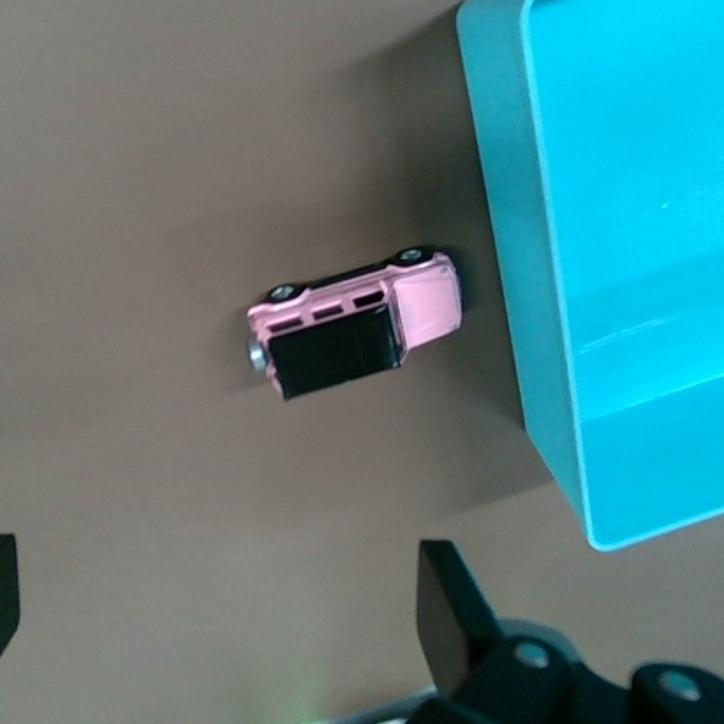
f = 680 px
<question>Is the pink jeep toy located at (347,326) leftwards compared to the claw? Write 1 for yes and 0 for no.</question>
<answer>0</answer>
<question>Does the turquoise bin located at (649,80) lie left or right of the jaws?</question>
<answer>right</answer>
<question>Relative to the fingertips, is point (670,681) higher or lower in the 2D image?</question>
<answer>lower</answer>
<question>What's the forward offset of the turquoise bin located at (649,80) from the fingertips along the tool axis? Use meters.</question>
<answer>0.249</answer>
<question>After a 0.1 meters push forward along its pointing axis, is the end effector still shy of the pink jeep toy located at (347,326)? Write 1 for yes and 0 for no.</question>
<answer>1</answer>
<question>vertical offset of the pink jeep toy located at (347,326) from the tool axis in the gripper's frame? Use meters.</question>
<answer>up 0.021</answer>
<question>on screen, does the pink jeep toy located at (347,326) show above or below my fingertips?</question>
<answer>above</answer>
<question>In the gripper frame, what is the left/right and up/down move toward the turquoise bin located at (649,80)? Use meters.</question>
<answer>right 0.235 and up 0.162</answer>
